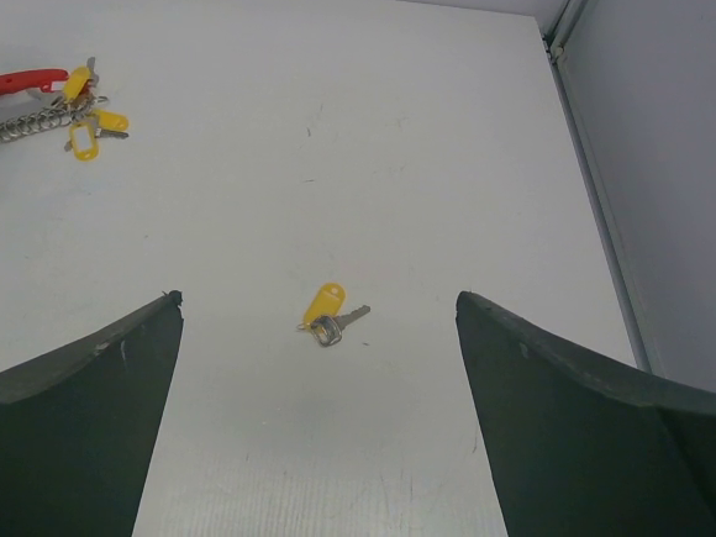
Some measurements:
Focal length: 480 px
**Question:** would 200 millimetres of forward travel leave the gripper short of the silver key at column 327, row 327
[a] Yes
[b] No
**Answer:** [b] No

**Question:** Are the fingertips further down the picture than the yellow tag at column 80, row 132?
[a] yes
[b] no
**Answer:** [a] yes

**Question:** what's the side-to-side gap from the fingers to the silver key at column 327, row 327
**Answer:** Right by 5 millimetres.

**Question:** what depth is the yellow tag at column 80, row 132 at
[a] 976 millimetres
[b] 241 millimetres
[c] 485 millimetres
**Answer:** [c] 485 millimetres

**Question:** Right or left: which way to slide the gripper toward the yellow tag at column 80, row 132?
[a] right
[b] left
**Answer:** [b] left

